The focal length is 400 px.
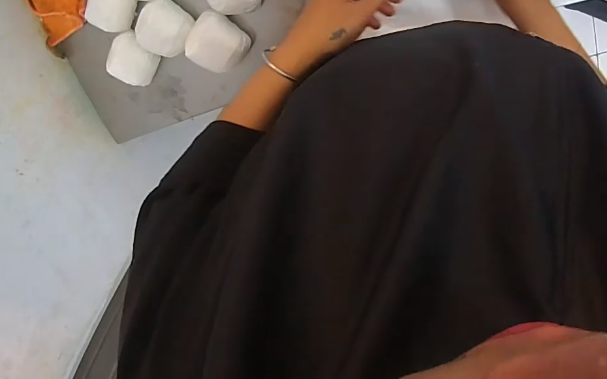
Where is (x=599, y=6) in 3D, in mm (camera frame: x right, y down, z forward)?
(765, -448, 746)

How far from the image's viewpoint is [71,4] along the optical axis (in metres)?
0.48

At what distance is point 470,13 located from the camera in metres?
0.44

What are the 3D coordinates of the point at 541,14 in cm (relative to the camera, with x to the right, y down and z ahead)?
(24.9, -17.8, 33.7)

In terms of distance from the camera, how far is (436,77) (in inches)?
8.49

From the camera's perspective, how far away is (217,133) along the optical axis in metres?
0.39

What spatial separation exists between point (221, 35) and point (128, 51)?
0.522 feet

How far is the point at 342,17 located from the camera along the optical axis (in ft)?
1.15

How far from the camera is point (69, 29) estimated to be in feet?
1.80

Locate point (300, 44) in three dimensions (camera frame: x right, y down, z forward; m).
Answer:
(-0.004, -0.134, 0.358)

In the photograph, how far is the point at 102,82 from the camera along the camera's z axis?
61.5 cm

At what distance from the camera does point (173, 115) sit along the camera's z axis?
61.6 cm

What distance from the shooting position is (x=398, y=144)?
198 millimetres
